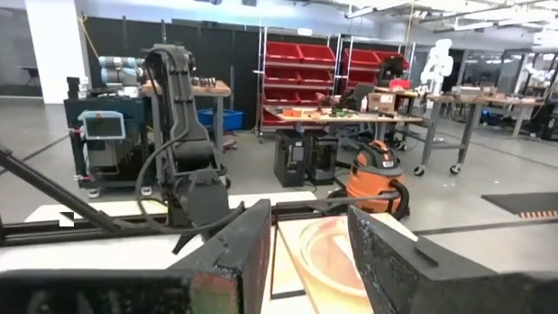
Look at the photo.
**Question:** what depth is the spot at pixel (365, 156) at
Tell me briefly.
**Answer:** That's 239 centimeters.

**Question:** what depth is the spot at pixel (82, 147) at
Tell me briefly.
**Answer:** That's 238 centimeters.

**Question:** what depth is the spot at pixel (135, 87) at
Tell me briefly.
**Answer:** That's 234 centimeters.

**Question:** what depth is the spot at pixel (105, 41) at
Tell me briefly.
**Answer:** That's 386 centimeters.

